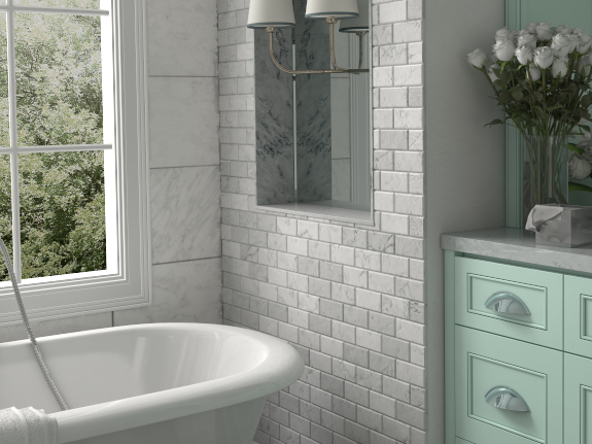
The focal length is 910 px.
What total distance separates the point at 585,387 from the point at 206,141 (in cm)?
185

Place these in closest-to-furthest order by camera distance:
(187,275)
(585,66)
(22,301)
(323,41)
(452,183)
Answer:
(585,66), (452,183), (22,301), (323,41), (187,275)

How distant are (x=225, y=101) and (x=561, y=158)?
1481mm

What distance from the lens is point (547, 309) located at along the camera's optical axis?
2.58 m

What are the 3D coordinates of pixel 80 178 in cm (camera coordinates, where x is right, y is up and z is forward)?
(-210, 42, 880)

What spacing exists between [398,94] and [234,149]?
1.01m

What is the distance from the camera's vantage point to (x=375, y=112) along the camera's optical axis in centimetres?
297

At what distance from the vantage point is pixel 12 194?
3320mm

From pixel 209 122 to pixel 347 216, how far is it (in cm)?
88

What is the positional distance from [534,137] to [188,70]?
4.97ft

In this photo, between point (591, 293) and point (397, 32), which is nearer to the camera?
point (591, 293)

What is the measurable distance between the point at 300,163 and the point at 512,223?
0.96 metres

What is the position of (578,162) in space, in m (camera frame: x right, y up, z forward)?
(0.87, 0.19, 2.86)

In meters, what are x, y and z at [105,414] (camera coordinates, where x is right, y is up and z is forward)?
(-0.50, -0.50, 2.39)

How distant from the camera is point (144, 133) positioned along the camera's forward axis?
3.57 metres

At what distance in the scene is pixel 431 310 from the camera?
2.88m

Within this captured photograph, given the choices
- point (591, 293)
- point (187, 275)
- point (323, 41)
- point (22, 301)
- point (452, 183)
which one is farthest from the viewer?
point (187, 275)

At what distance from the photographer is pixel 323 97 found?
3.48 metres

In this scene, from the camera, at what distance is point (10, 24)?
10.6ft

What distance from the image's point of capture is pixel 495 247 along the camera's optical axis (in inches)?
106

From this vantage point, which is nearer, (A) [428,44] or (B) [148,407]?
(B) [148,407]

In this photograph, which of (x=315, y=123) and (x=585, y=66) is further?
(x=315, y=123)

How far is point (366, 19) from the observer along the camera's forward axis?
128 inches
